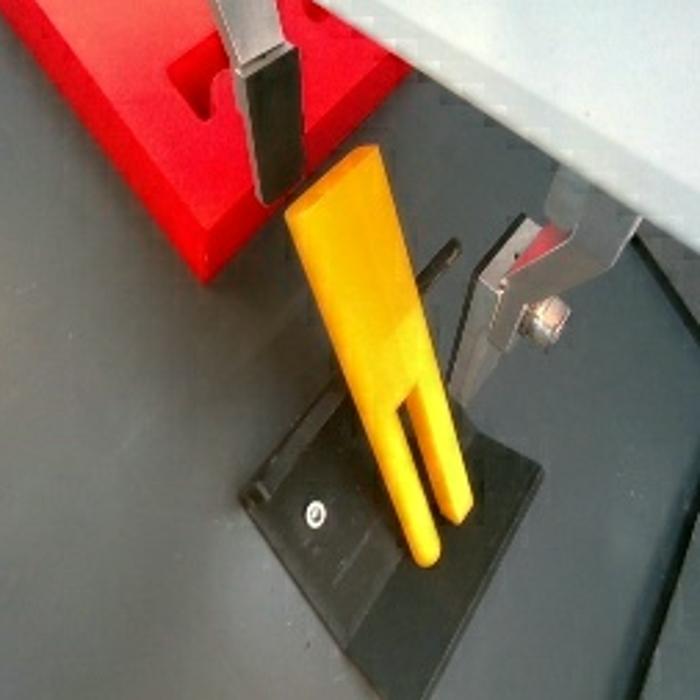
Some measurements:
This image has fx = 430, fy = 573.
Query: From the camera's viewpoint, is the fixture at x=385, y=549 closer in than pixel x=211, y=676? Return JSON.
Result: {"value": false}
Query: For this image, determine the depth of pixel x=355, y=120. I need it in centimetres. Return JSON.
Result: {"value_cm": 27.0}
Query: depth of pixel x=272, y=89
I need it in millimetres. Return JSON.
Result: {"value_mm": 145}
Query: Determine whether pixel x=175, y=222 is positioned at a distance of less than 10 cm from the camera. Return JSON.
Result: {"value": false}
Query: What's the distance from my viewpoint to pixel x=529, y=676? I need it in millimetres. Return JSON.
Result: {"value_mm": 244}
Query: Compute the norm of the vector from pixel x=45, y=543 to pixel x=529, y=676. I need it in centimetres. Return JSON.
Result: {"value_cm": 25.3}
